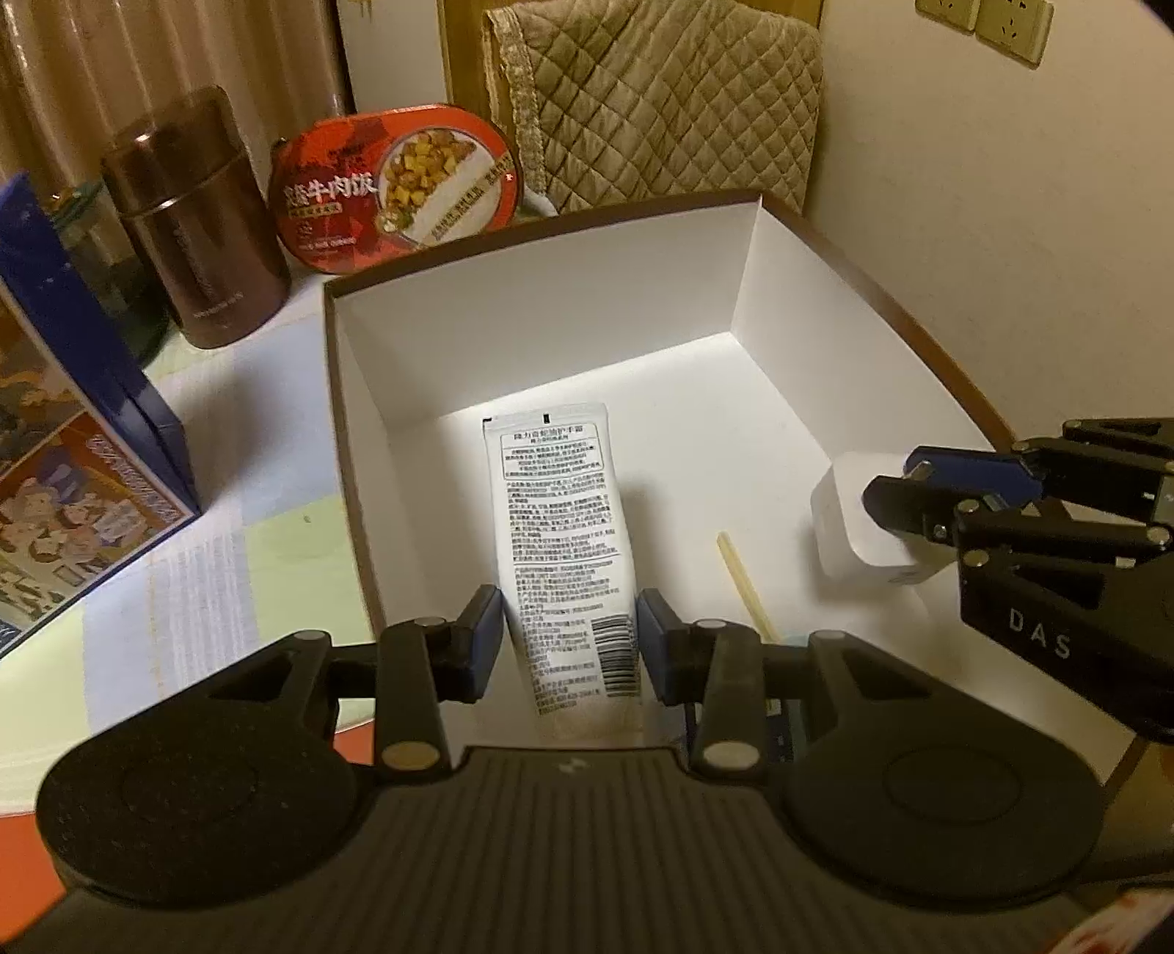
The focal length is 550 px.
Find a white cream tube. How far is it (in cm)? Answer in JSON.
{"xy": [564, 551], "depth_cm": 15.8}
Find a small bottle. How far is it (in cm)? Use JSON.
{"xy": [177, 173], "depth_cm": 26.0}
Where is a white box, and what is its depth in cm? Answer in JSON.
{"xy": [739, 356], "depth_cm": 35.2}
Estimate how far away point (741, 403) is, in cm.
32.9
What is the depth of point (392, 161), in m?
0.349
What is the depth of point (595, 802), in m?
0.053
